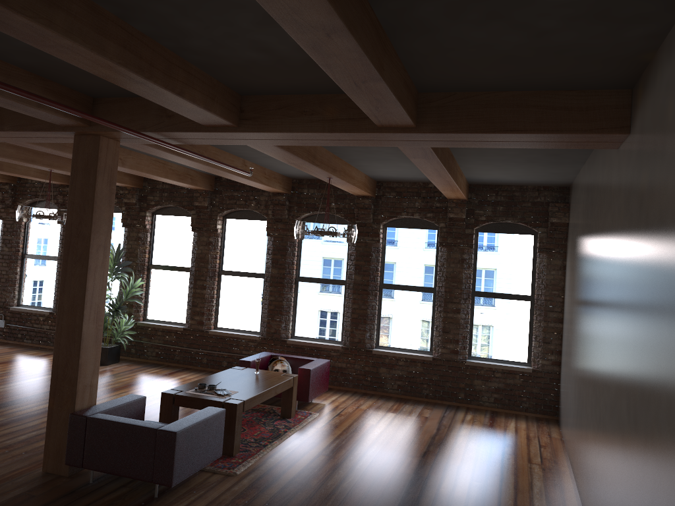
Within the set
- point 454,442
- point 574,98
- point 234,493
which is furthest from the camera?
point 454,442

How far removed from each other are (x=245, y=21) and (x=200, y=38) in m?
0.45

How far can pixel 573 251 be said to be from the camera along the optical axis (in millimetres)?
7550

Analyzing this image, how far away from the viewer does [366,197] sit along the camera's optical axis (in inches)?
366

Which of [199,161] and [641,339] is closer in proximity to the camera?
[641,339]

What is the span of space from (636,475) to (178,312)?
8654 millimetres

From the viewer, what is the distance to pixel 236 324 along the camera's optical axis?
1023cm

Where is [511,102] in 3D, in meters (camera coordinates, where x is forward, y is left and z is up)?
(4.17, -1.25, 0.88)

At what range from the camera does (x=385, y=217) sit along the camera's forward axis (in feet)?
30.7

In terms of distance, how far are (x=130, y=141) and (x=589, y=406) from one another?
4.90 metres

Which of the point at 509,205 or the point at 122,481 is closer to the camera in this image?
the point at 122,481

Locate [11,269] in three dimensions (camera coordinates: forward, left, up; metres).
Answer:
(11.57, 6.46, -0.87)

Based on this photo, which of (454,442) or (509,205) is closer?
(454,442)

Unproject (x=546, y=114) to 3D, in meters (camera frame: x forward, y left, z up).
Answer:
(4.09, -1.47, 0.78)

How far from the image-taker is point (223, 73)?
424 centimetres

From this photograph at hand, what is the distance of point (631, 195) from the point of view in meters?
3.78

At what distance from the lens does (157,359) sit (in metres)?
10.4

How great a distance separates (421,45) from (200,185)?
7036 millimetres

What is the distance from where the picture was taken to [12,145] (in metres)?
7.95

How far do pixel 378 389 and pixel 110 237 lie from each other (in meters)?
5.25

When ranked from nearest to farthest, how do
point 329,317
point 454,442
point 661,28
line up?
1. point 661,28
2. point 454,442
3. point 329,317

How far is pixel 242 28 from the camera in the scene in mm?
3349

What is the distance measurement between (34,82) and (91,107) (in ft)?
2.12
